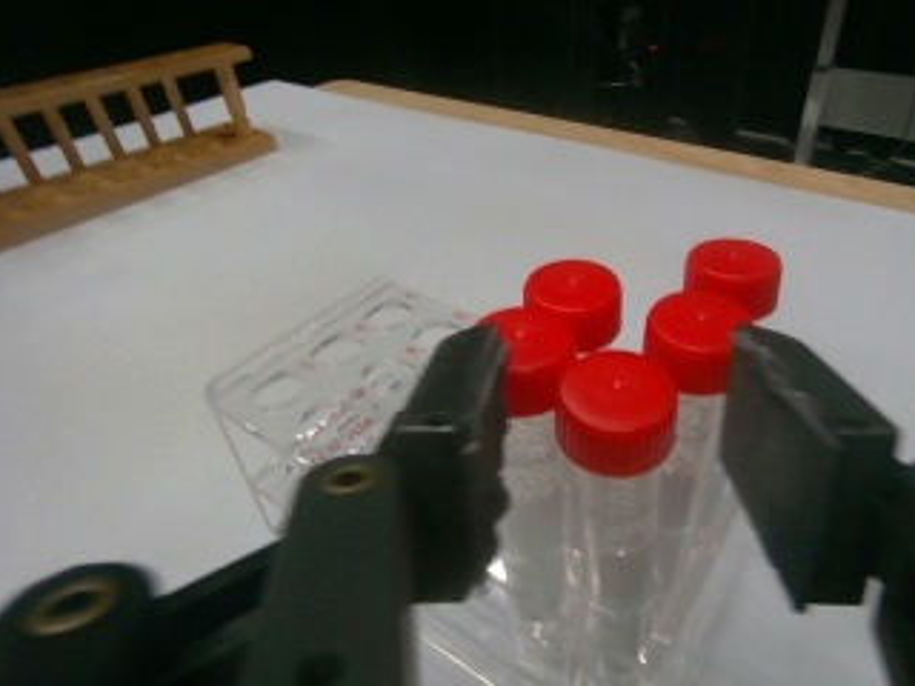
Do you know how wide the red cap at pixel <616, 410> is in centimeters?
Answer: Maybe 1.7 centimeters.
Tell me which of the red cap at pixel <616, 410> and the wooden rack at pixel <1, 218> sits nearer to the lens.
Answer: It's the red cap.
